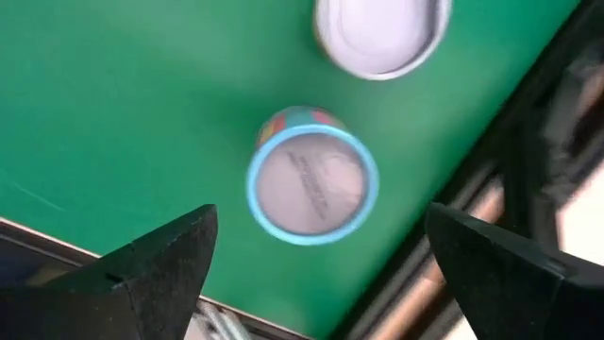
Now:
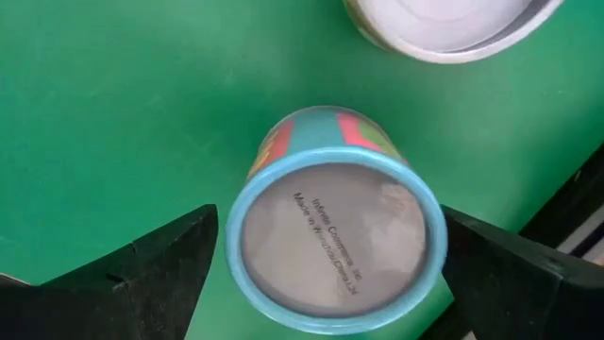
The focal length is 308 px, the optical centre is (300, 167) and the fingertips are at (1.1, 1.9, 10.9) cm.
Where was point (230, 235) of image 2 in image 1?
[248, 177]
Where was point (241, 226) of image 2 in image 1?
[255, 171]
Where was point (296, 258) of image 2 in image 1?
[288, 194]
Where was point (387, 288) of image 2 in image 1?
[345, 213]
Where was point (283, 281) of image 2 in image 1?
[280, 211]
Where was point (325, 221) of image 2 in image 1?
[306, 170]
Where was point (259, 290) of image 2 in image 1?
[266, 216]
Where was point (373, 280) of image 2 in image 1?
[335, 208]
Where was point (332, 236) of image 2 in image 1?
[310, 179]
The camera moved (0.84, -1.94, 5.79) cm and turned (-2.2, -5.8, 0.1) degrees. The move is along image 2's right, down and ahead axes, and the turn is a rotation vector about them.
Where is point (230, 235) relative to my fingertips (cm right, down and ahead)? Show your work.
Match in image 1: (248, 177)
Lens distortion: small
Corrected for the turn = (248, 177) rotated by (2.2, 5.8, -0.1) degrees = (280, 165)
Shift in y = 165 - 235 = -70 px
Pixels from centre = 165 - 167 = -2 px
Depth = (focal length × move down - pixels from centre × move ahead) / shift = (308 × (-1.94) - (-2) × 5.79) / (-70) = (-597.52 - (-11.58)) / (-70) = -585.94 / (-70) = 8.4 cm
Right of the camera = (x - centre x) × depth / focal length = (230 - 300) × 8.4 / 308 = -1.9 cm
Down from the camera = (y - centre y) × depth / focal length = (235 - 167) × 8.4 / 308 = 1.9 cm
Offset = (right, down, depth) - fingertips = (-1.9, 1.9, 8.4) - (1.1, 1.9, 10.9) = (-3.0, 0.0, -2.5) cm
Between the fingers? maybe
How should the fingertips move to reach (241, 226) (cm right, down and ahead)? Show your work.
Match in image 1: (255, 171)
Lens distortion: small
Corrected for the turn = (255, 171) rotated by (2.2, 5.8, -0.1) degrees = (286, 159)
Shift in y = 159 - 226 = -67 px
Pixels from centre = 159 - 167 = -8 px
Depth = (focal length × move down - pixels from centre × move ahead) / shift = (308 × (-1.94) - (-8) × 5.79) / (-67) = (-597.52 - (-46.32)) / (-67) = -551.2 / (-67) = 8.2 cm
Right of the camera = (x - centre x) × depth / focal length = (241 - 300) × 8.2 / 308 = -1.6 cm
Down from the camera = (y - centre y) × depth / focal length = (226 - 167) × 8.2 / 308 = 1.6 cm
Offset = (right, down, depth) - fingertips = (-1.6, 1.6, 8.2) - (1.1, 1.9, 10.9) = (-2.7, -0.3, -2.7) cm
Between the fingers? maybe
